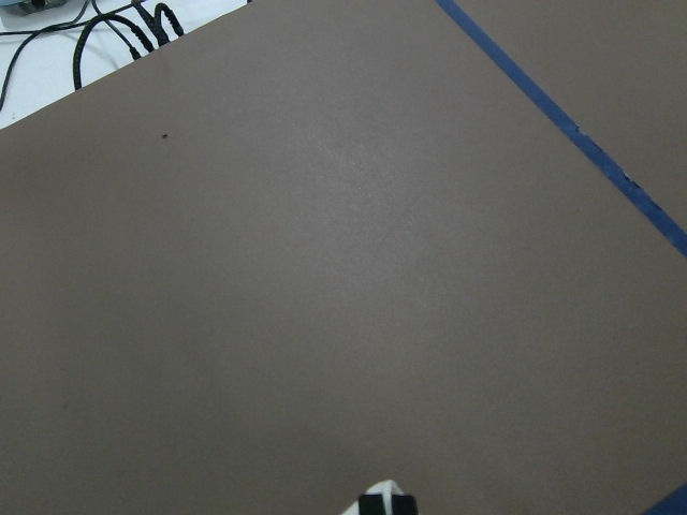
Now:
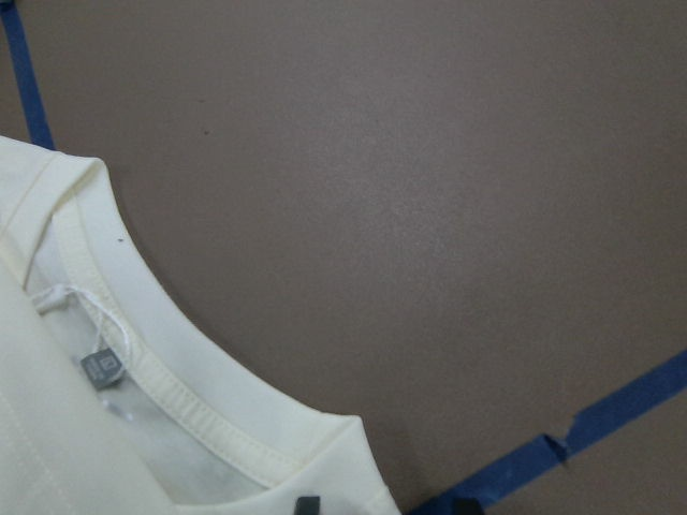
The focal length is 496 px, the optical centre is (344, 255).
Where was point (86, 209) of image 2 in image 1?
out of view
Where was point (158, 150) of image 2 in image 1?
[25, 423]
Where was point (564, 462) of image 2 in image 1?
out of view
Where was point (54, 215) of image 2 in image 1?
out of view
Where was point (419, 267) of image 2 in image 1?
out of view
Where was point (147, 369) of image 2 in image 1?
out of view
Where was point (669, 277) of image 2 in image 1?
out of view
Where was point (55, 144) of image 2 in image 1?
out of view
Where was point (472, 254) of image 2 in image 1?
out of view
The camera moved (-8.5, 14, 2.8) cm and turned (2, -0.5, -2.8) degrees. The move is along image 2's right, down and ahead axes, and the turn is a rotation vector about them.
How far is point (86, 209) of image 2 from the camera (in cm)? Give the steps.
Match in image 1: out of view, so can't triangulate
Depth by eye: about 22.1 cm
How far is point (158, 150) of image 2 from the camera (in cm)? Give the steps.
Match in image 1: (25, 423)
Lens distortion: small
Corrected for the turn = (25, 423) rotated by (-2, 0.5, 2.8) degrees = (19, 426)
Shift in y = 426 - 150 = 276 px
Pixels from centre = 426 - 255 = 171 px
Depth = (focal length * move down - pixels from centre * move ahead) / shift = (496 * 14 - 171 * 2.8) / 276 = (6944 - 478.8) / 276 = 6465.2 / 276 = 23.4 cm
